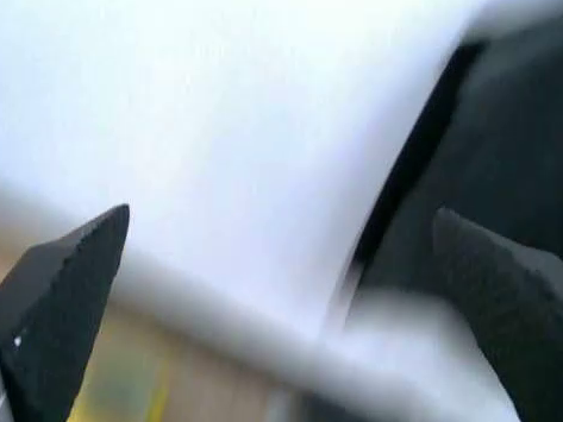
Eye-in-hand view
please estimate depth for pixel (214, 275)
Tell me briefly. Depth: 59.1 cm.
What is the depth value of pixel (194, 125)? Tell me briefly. 47.5 cm.
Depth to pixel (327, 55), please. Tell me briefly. Roughly 42.4 cm.
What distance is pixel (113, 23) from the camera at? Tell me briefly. Looks like 42.2 cm.
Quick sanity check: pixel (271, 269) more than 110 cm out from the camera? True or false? false
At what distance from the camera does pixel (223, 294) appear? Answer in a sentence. It's about 60.7 cm away.
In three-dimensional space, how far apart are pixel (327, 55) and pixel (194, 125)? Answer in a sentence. I get 17.2 cm.
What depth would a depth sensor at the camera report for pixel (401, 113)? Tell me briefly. Estimated at 44.8 cm.
